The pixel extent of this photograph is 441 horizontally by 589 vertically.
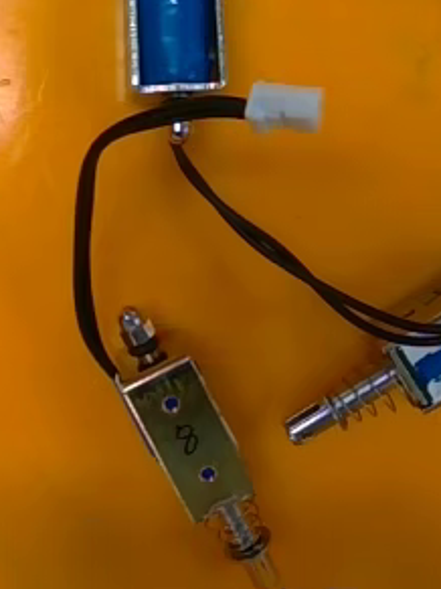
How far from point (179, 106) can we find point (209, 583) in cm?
9.6

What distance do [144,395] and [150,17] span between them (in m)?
0.06

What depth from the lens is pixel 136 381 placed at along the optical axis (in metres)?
0.14

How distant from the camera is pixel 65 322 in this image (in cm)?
14.9

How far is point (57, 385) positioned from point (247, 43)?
7.3 centimetres

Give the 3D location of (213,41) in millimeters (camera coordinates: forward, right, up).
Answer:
(132, -1, 42)

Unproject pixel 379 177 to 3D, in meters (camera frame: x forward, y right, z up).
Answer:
(0.154, 0.029, 0.022)

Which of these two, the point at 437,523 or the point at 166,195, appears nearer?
the point at 166,195

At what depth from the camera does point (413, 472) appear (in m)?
0.17

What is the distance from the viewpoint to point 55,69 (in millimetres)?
139

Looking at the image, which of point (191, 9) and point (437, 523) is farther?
point (437, 523)

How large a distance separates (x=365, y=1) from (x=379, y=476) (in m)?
0.09

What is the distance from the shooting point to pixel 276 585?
0.547 feet

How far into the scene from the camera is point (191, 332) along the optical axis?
0.15 metres

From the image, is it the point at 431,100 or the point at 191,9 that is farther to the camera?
the point at 431,100

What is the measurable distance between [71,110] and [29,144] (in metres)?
0.01

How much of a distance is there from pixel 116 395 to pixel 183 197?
40 mm

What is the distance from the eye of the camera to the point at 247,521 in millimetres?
153

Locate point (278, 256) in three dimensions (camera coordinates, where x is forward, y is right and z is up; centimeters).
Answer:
(14.6, 1.0, 0.7)

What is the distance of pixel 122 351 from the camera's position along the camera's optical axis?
151 mm

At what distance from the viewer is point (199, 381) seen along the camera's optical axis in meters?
0.14
